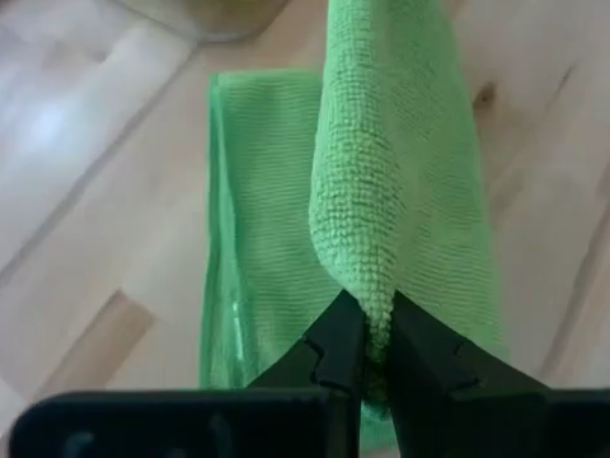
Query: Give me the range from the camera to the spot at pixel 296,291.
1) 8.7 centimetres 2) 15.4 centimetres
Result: 2) 15.4 centimetres
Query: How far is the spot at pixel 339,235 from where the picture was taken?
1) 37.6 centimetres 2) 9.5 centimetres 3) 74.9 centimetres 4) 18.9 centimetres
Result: 2) 9.5 centimetres
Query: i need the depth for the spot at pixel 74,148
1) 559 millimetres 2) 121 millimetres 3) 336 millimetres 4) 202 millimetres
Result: 4) 202 millimetres
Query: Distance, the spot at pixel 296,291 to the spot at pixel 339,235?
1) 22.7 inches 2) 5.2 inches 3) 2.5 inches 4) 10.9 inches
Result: 3) 2.5 inches
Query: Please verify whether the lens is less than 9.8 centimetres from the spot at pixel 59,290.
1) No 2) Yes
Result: 1) No
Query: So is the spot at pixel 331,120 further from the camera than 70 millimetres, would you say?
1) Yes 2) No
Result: 1) Yes
